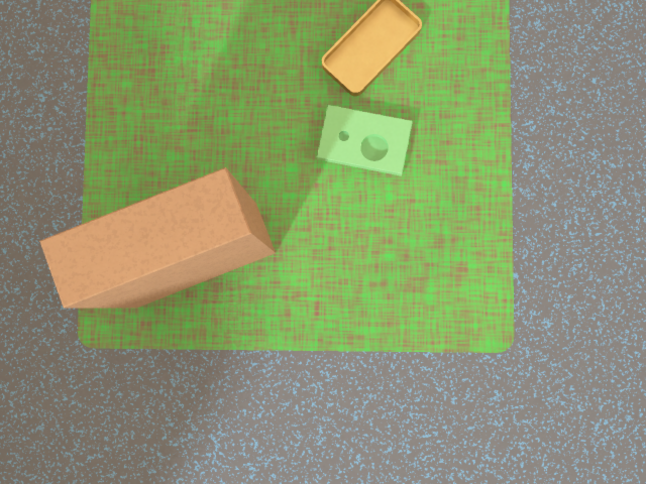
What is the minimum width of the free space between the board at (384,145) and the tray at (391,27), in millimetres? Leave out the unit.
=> 12
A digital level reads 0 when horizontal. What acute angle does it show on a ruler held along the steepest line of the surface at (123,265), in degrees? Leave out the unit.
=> 0
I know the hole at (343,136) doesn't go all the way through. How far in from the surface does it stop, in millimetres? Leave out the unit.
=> 4
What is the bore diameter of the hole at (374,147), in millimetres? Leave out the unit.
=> 20
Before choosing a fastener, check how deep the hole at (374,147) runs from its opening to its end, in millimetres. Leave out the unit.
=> 7
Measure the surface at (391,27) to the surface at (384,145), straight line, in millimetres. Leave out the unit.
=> 92
